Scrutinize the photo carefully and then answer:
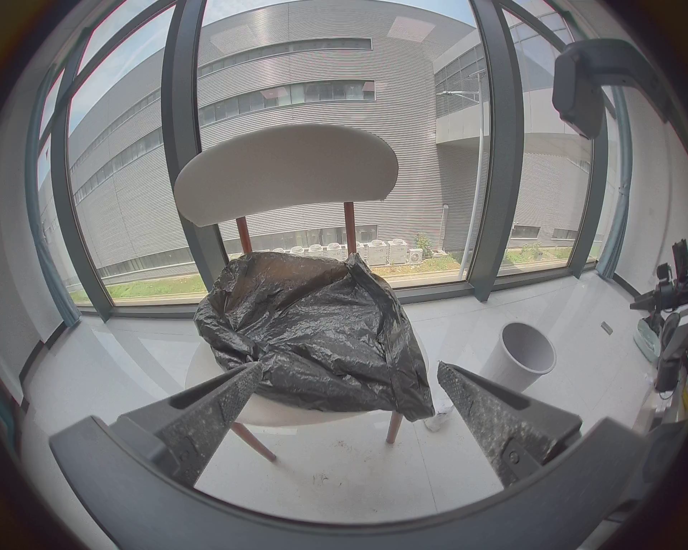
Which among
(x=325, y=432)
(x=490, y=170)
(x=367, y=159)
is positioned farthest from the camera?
(x=490, y=170)

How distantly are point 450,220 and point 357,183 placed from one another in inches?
28.37

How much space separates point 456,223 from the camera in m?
0.878

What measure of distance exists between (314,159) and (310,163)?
0.040 feet

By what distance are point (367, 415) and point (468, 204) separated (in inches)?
41.72

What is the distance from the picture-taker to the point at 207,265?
74.9cm

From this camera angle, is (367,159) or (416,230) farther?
(416,230)

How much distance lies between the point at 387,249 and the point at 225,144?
78.9cm

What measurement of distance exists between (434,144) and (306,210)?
687mm

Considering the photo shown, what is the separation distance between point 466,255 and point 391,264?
0.469 metres

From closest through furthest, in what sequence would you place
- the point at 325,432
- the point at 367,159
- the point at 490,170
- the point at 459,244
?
the point at 367,159, the point at 325,432, the point at 490,170, the point at 459,244

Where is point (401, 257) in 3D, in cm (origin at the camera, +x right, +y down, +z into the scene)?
(30.4, -9.5, 94.5)

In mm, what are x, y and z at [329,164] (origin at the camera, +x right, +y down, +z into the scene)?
(-30, -239, 366)

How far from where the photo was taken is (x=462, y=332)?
0.780 metres

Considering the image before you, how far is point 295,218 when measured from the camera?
2.702 ft

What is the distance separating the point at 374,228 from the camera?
2.838 feet

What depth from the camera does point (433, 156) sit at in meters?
0.725

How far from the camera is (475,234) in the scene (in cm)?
89.1

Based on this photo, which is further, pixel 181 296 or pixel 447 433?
pixel 181 296

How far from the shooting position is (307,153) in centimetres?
34.7

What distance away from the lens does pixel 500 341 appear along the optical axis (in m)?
0.458

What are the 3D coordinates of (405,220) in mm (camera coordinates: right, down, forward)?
(300, -266, 854)

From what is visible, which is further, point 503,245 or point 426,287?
point 426,287
